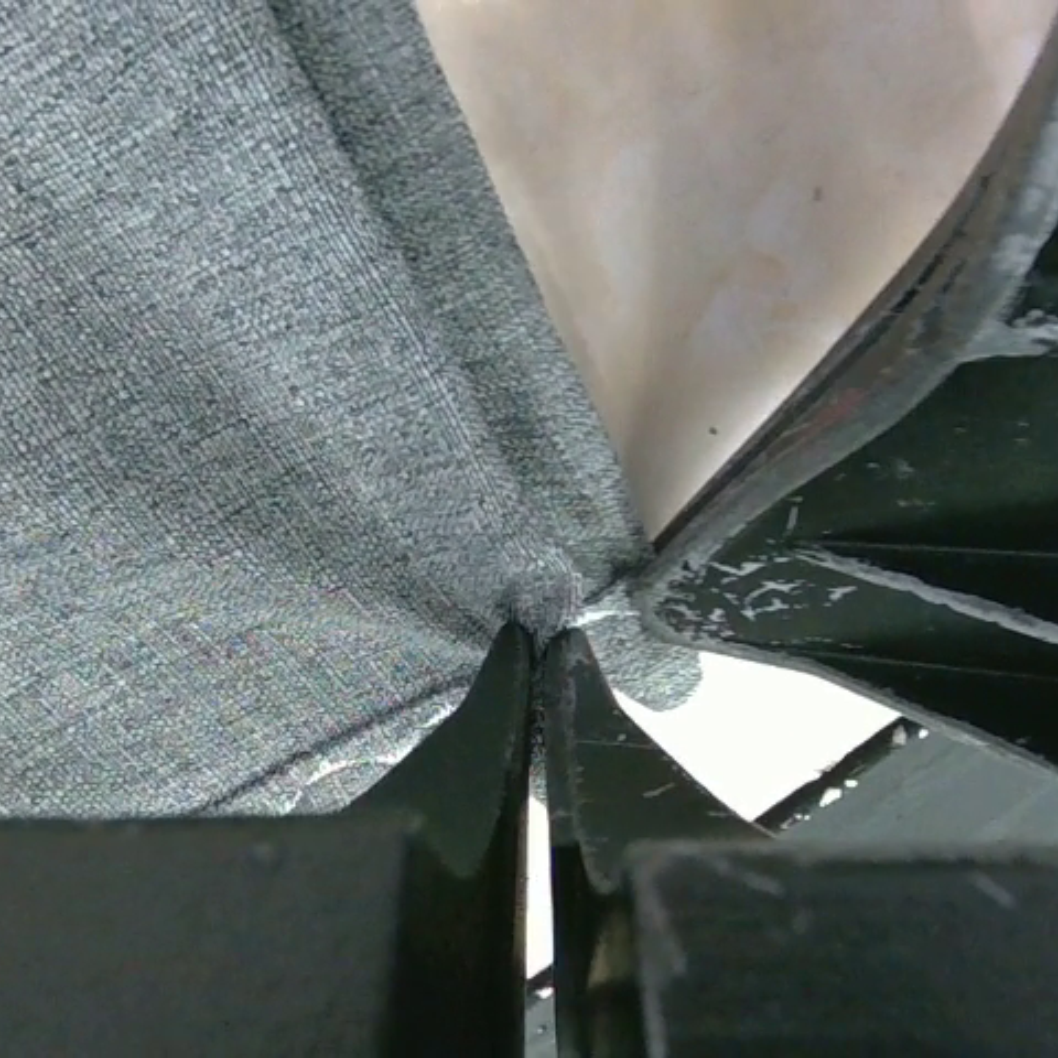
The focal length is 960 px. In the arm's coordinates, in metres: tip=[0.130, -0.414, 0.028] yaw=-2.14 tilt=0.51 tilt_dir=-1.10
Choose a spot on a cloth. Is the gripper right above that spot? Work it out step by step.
Cloth: pixel (104, 457)
Where the gripper would land: (530, 624)
Gap right in the image ≈ -0.061 m
Gap up in the image ≈ 0.034 m
Image right, in the arm's axes = (cos(yaw), sin(yaw)) = (cos(-2.14), sin(-2.14)) = (-0.539, -0.842)
Image up, in the arm's axes = (-sin(yaw), cos(yaw)) = (0.842, -0.539)
Move = gap right × image right + gap up × image up = -0.061 × (-0.539, -0.842) + 0.034 × (0.842, -0.539) = (0.062, 0.033) m
New position = tip + move = (0.130, -0.414) + (0.062, 0.033) = (0.192, -0.381) m
Distance to move = √(0.062² + 0.033²) = 0.070 m
Lined up (within 0.02 m)? 0.070 ≥ 0.02, so no
